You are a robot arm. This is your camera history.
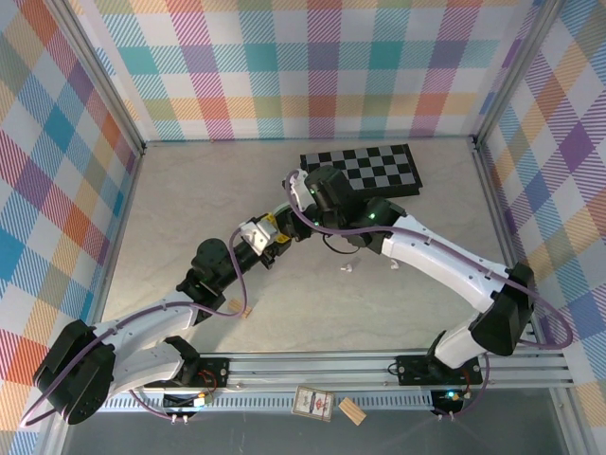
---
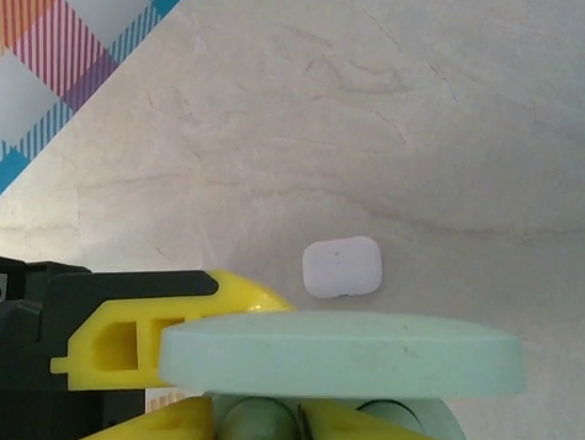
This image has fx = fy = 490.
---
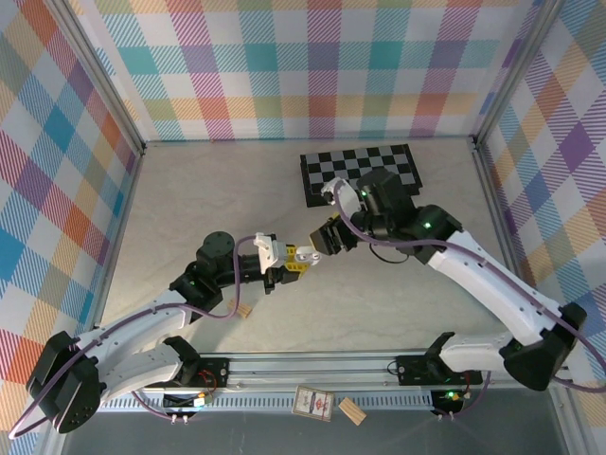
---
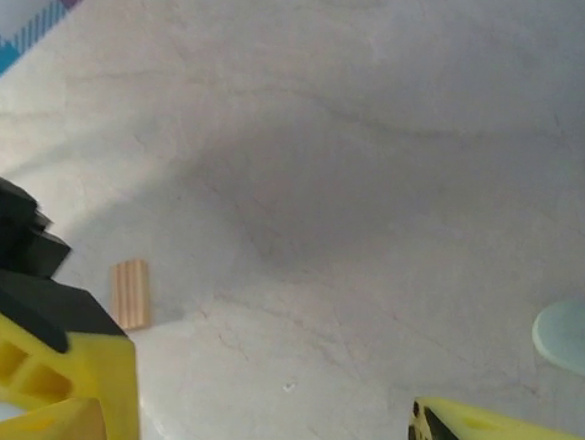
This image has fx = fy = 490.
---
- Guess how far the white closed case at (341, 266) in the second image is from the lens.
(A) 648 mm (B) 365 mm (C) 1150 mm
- B
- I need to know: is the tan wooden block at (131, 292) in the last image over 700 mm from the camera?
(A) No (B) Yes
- A
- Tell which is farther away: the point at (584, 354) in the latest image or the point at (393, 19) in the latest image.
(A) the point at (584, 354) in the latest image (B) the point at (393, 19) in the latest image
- B
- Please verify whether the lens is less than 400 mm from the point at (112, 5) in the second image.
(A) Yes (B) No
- B
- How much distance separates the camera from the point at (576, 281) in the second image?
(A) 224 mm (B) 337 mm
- B
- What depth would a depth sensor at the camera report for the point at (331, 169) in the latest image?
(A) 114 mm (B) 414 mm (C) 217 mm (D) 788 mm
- B
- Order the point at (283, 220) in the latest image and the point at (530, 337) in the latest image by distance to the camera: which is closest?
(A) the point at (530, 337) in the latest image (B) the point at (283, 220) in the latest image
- A
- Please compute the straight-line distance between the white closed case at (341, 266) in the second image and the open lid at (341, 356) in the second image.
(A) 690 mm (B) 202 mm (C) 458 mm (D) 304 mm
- D
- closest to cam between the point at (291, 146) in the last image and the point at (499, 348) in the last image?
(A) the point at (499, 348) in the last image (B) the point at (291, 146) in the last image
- A
